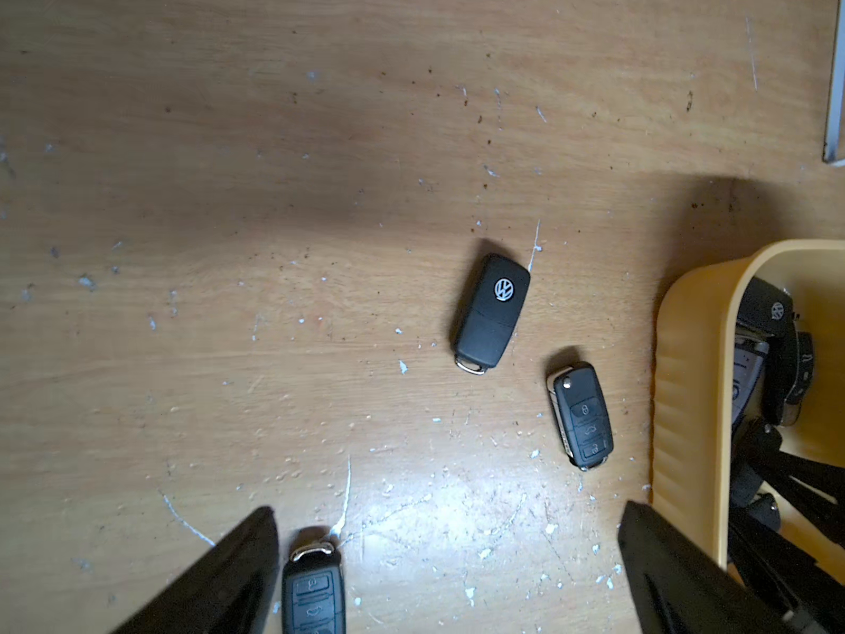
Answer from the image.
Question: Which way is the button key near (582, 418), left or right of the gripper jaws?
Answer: right

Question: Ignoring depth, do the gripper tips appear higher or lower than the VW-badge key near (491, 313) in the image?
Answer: lower

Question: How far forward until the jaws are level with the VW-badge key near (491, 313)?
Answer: 130 mm

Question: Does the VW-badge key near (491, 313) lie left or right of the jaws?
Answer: right

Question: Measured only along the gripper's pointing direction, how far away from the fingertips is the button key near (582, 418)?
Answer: 119 mm

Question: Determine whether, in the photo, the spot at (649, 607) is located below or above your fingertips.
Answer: below

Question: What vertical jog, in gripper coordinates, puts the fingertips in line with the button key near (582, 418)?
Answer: down by 71 mm

